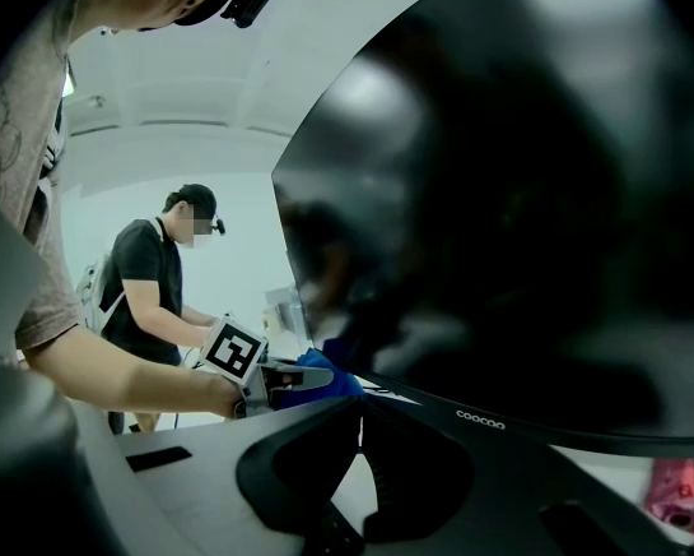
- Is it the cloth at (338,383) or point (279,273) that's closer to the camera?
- the cloth at (338,383)
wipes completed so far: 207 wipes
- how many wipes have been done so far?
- 207 wipes
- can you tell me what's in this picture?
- a big dark screen fills the right side, with someone's arm reaching in holding a gripper tool with a black and white marker on it, and a person in a black t-shirt and cap standing in the background of a white room.
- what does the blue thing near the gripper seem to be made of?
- fabric, by the look of it
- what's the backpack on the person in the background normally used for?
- carrying belongings
